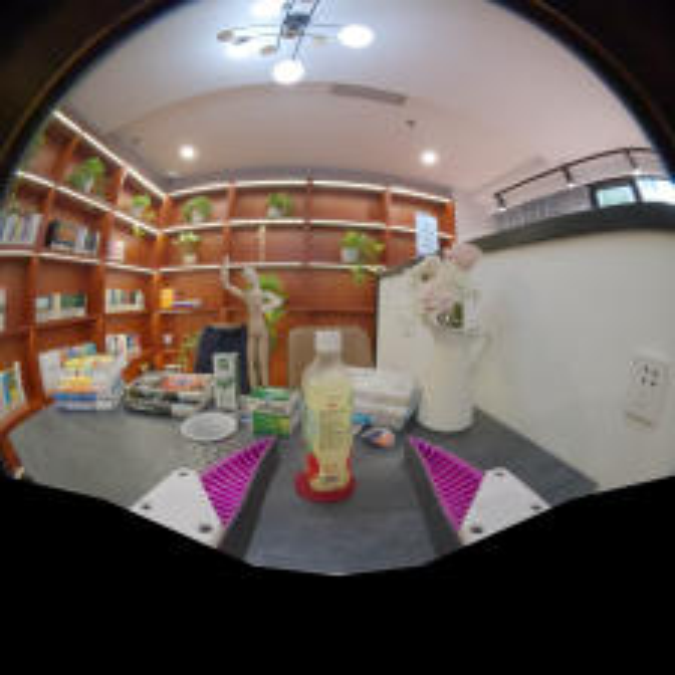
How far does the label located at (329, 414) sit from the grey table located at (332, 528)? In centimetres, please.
approx. 14.2 cm
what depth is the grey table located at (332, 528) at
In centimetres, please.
approx. 24.4 cm
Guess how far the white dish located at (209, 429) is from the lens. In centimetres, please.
approx. 33.0 cm
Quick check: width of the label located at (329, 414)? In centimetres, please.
approx. 5.6 cm
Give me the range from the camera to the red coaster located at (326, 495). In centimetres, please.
approx. 29.7 cm
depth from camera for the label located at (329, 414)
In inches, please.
approx. 10.9 in
